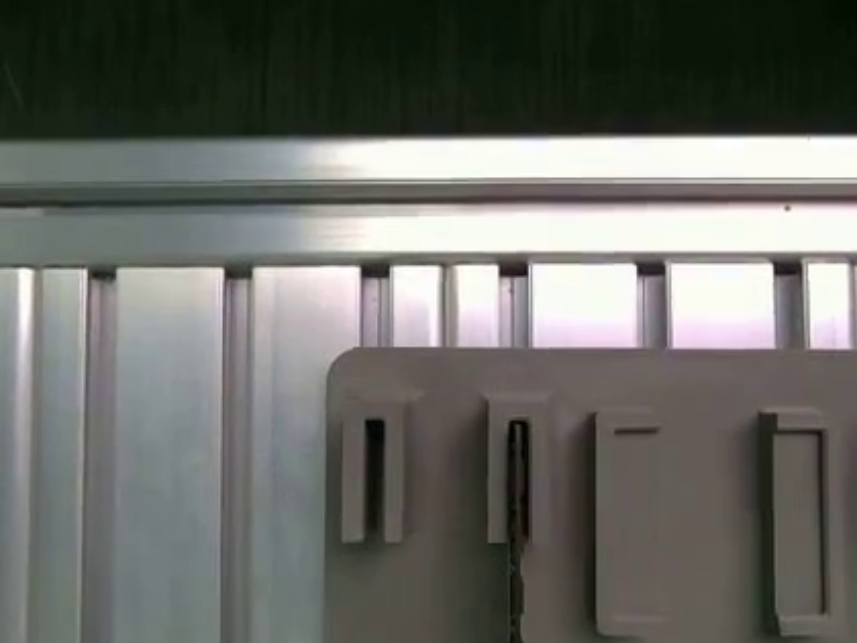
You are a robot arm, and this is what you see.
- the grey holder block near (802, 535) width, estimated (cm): 1.9
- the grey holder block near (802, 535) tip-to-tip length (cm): 5.9
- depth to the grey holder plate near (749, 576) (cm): 22.0
